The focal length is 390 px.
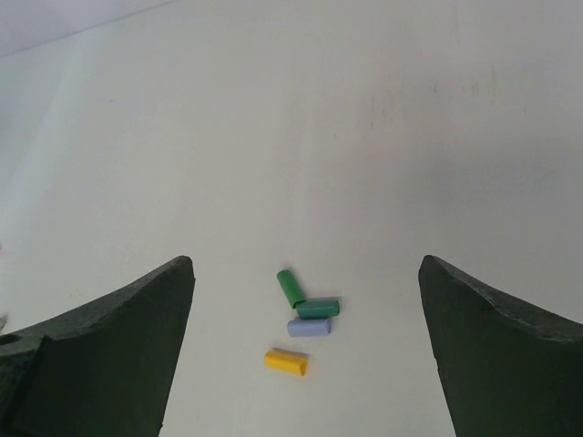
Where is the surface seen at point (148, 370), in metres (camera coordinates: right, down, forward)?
(-0.039, 0.042, 0.109)

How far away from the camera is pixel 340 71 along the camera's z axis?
393 mm

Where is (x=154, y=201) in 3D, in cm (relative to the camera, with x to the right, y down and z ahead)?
(-14.2, -1.7, 41.5)

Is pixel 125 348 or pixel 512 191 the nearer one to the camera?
pixel 125 348

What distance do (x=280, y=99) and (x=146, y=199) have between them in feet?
0.57

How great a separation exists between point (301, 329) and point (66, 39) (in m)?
0.65

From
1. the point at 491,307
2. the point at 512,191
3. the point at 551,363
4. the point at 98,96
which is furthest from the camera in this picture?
the point at 98,96

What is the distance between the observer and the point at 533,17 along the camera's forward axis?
331 mm

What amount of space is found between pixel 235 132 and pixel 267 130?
0.04 m

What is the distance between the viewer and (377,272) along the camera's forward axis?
0.29 m

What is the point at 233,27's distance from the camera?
0.49 metres

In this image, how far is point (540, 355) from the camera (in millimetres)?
70

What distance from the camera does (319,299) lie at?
0.30 metres

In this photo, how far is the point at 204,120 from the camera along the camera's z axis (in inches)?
17.32

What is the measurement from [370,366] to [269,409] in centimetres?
7.9

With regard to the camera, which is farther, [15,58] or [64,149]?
[15,58]

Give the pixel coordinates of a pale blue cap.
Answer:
[310,327]

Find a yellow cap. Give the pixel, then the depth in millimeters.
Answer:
(286, 361), 281 millimeters

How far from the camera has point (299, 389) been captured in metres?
0.28
